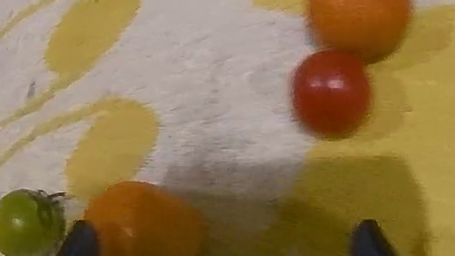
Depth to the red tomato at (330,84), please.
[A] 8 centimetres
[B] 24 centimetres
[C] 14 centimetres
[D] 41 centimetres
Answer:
[C]
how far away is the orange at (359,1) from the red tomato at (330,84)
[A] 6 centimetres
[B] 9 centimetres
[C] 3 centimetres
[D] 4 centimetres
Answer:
[C]
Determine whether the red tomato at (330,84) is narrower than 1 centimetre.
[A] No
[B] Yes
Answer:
[A]
